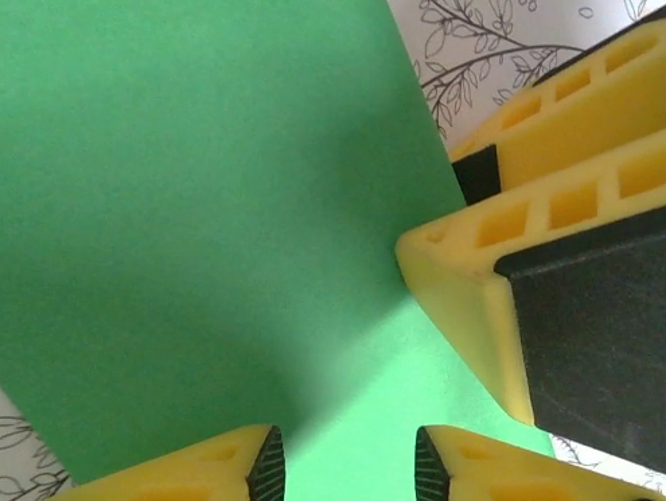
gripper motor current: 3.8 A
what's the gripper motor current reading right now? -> the gripper motor current is 3.8 A.
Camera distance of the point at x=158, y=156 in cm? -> Approx. 9.3 cm.
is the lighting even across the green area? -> no, there are soft shadows over much of it and a brighter patch toward the bottom.
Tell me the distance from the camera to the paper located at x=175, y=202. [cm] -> Approx. 9.6 cm.
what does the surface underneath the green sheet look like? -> it's a white surface with dark line drawings of leafy branches.
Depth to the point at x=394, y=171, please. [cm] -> Approx. 11.9 cm.
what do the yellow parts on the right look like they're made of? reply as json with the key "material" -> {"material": "plastic"}
